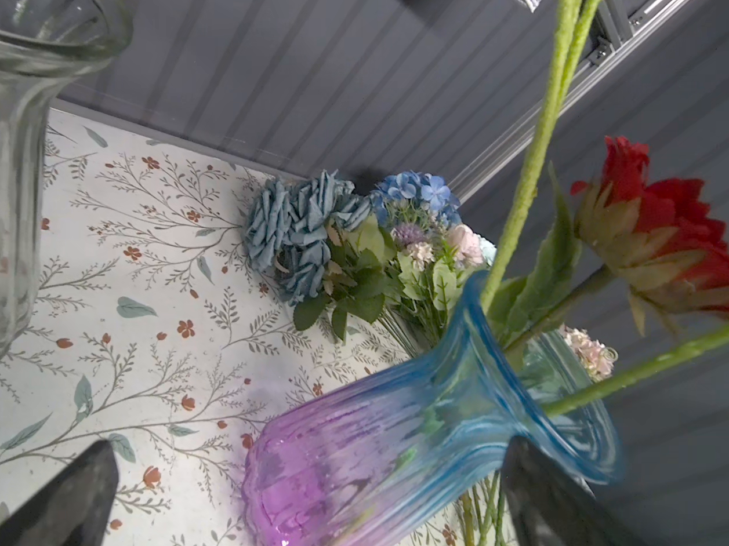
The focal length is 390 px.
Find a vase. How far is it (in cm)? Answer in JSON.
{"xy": [359, 464], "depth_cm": 21.9}
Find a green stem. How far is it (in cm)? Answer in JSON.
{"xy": [591, 286], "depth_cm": 17.4}
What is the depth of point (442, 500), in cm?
21.1
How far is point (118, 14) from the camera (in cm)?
15.5
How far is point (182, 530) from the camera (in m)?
0.249
